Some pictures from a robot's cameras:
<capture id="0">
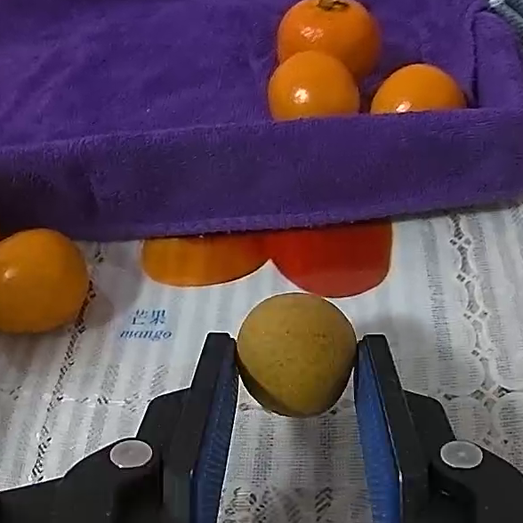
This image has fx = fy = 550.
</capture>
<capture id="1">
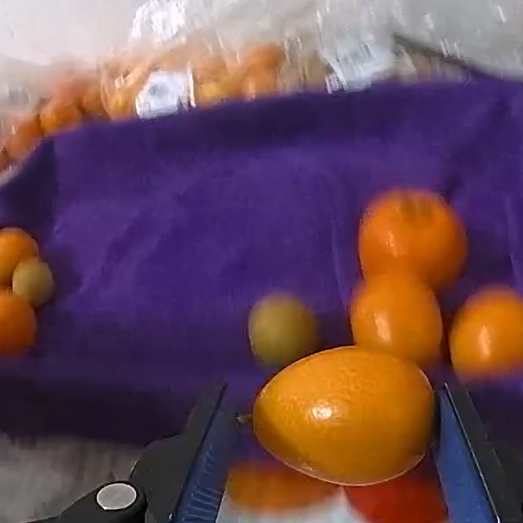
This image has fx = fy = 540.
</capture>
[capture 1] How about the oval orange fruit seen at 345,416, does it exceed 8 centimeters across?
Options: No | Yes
No
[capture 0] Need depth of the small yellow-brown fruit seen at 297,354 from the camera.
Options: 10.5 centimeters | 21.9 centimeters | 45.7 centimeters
10.5 centimeters
